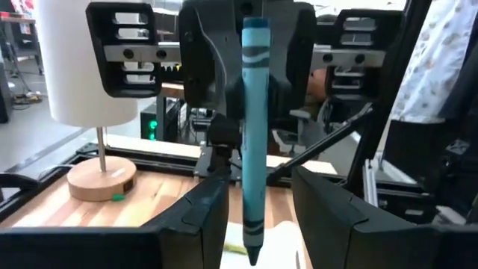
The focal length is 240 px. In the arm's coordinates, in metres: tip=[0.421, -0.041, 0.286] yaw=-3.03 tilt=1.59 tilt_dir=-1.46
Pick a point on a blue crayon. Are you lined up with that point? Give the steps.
Blue crayon: pixel (254, 134)
Where the gripper would land if it went straight down: (262, 178)
Gap right in the picture ≈ -0.008 m
Gap up in the picture ≈ -0.009 m, after correcting for the viewing angle (in raw pixels, the point is above the landing spot)
Picture right, in the arm's axes = (cos(yaw), sin(yaw)) = (cos(-3.03), sin(-3.03)) = (-0.994, -0.111)
Picture up, in the arm's axes = (-sin(yaw), cos(yaw)) = (0.111, -0.994)
Move = gap right × picture right + gap up × picture up = -0.008 × (-0.994, -0.111) + (-0.009) × (0.111, -0.994) = (0.007, 0.010) m
Target = tip + move = (0.421, -0.041) + (0.007, 0.010) = (0.428, -0.031) m
Distance to move = √(0.007² + 0.010²) = 0.012 m
Lined up (within 0.02 m)? 0.012 < 0.02, so yes
